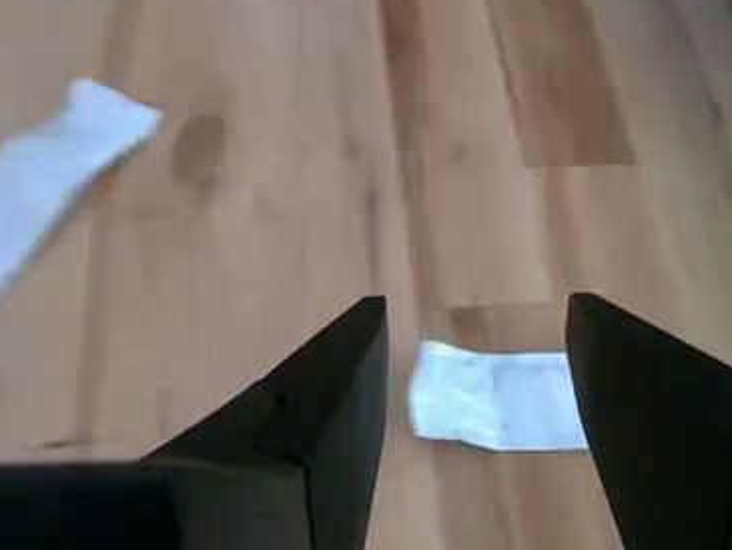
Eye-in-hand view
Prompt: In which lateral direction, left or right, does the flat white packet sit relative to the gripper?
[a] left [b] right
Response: [b]

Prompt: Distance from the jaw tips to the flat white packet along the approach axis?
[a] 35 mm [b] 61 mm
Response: [b]

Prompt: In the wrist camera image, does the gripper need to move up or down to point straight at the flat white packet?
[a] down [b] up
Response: [a]

